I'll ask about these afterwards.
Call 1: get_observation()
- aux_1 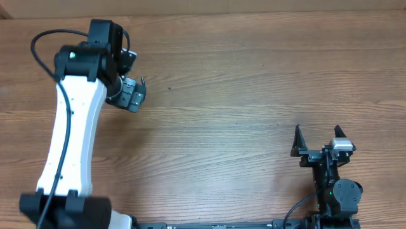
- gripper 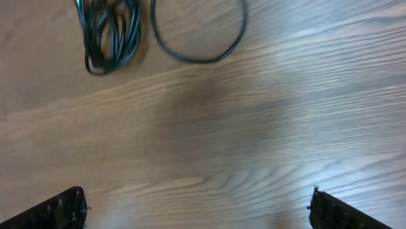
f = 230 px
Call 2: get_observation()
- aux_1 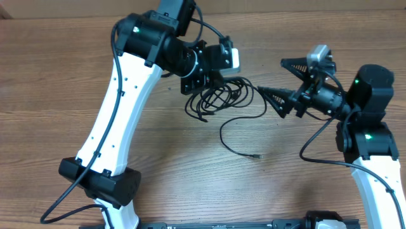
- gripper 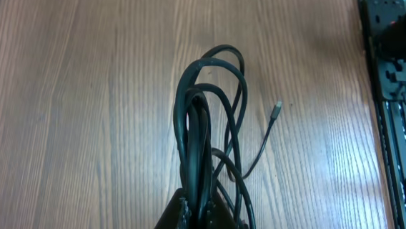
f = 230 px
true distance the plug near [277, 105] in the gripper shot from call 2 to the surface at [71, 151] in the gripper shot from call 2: 375 mm
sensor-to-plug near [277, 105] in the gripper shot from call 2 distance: 419 mm
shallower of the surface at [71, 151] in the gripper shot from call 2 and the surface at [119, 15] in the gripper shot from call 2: the surface at [71, 151] in the gripper shot from call 2
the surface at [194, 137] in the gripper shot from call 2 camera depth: 96 mm
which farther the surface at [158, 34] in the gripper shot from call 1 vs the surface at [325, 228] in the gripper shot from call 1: the surface at [158, 34] in the gripper shot from call 1
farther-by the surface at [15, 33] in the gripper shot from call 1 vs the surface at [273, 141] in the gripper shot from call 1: 55 mm
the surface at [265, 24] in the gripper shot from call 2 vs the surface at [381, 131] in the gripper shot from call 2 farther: the surface at [265, 24] in the gripper shot from call 2
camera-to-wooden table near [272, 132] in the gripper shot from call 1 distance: 306 mm
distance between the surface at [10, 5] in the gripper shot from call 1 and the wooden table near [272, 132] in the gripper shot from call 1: 430 mm
